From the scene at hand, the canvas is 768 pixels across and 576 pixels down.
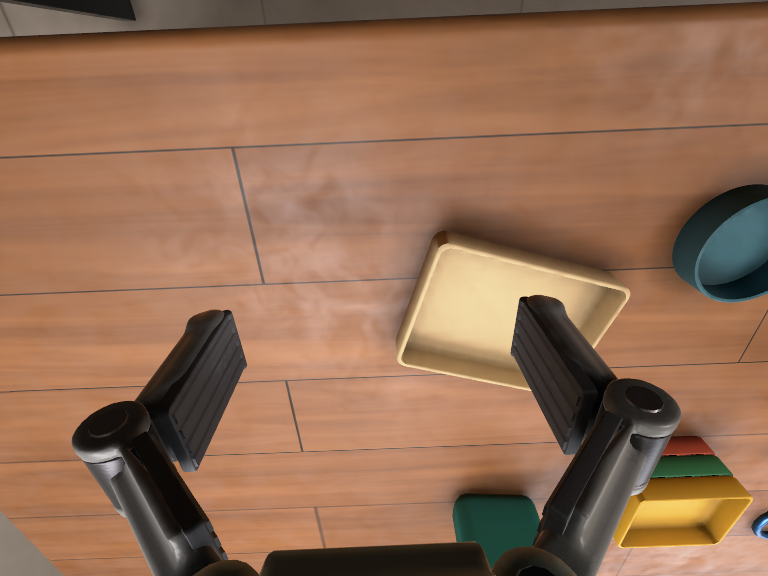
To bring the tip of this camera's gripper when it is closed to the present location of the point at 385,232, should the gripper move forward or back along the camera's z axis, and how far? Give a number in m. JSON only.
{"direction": "forward", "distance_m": 0.164}

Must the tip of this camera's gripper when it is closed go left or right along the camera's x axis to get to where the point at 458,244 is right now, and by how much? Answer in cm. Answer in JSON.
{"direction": "right", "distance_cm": 5.6}

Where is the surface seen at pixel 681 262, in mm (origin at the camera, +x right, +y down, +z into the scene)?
(237, -20, 305)

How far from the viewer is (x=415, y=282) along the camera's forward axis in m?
0.323

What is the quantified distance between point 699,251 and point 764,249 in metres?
0.077

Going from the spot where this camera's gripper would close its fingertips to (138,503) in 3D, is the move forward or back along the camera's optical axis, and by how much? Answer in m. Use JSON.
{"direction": "back", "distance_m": 0.057}

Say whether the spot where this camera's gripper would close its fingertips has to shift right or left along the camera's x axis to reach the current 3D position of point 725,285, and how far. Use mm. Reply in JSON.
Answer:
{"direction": "right", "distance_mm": 290}

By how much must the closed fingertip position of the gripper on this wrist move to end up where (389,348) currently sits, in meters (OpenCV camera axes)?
(0.008, 0.042, 0.224)

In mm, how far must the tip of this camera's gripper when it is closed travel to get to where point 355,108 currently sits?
180

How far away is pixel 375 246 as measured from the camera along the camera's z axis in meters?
0.306

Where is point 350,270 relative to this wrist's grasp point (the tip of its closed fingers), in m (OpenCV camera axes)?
(-0.025, -0.029, 0.181)

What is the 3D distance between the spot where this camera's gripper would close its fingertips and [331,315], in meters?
0.209

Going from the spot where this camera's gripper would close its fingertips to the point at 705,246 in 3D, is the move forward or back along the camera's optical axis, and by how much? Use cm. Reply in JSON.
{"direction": "forward", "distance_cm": 14.5}

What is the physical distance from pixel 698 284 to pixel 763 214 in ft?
0.234

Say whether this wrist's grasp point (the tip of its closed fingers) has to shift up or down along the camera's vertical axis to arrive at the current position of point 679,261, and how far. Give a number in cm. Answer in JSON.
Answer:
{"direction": "up", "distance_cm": 3.6}

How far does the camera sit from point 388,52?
0.239 m

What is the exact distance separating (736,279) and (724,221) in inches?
3.37

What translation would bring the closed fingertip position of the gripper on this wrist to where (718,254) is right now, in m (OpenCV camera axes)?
(0.274, -0.042, 0.175)

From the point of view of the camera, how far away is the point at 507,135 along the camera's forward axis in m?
0.265

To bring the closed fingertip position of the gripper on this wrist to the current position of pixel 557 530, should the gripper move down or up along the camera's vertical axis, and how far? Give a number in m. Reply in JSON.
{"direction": "down", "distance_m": 0.029}
